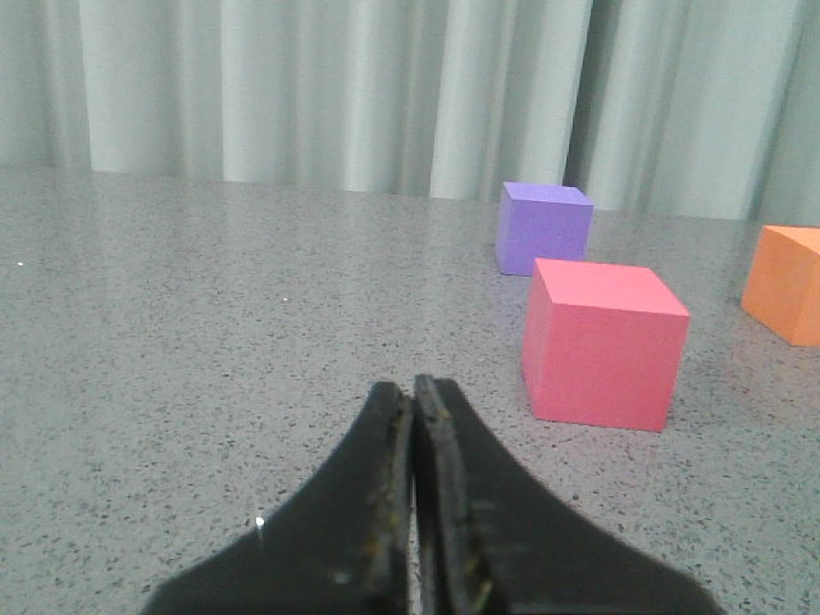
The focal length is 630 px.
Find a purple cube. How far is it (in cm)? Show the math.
Position in the image: (545, 221)
Edge pixels: (499, 226), (587, 235)
Apparent span = √((587 - 499)² + (235 - 226)²) = 88 px
Physical span ≈ 6.6 cm
Depth = focal length · physical span / apparent span = 630 · 6.6 / 88 = 47.2 cm
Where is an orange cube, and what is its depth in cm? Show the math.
Position in the image: (782, 297)
Edge pixels: (780, 227), (780, 336)
Apparent span = 336 - 227 = 109 px
Physical span ≈ 7.1 cm
Depth = focal length · physical span / apparent span = 630 · 7.1 / 109 = 41.0 cm
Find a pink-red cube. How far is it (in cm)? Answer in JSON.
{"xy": [605, 327], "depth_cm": 27.7}
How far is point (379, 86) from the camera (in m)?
0.664
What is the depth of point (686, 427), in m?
0.299
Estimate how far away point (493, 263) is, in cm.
50.1
